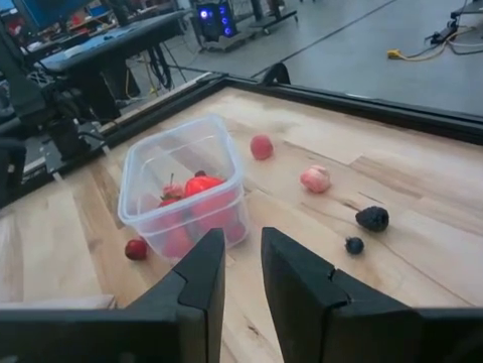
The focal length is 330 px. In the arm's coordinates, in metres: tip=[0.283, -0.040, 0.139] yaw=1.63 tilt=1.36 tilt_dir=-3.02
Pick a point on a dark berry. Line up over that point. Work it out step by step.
Dark berry: at (372, 217)
Spot straight below the gripper: below the picture
Error right in the picture ≈ 0.095 m
Error up in the picture ≈ 0.145 m
Picture right, in the arm's axes = (cos(yaw), sin(yaw)) = (cos(1.63), sin(1.63)) = (-0.059, 0.998)
Picture up, in the arm's axes = (-sin(yaw), cos(yaw)) = (-0.998, -0.059)
Move = error right · picture right + error up · picture up = 0.095 · (-0.059, 0.998) + 0.145 · (-0.998, -0.059) = (-0.150, 0.086) m
Goal = tip + move = (0.283, -0.040) + (-0.150, 0.086) = (0.133, 0.046) m
Distance to move = √((-0.150)² + 0.086²) = 0.173 m
Lined up already (within 0.02 m)? 0.173 ≥ 0.02, so no
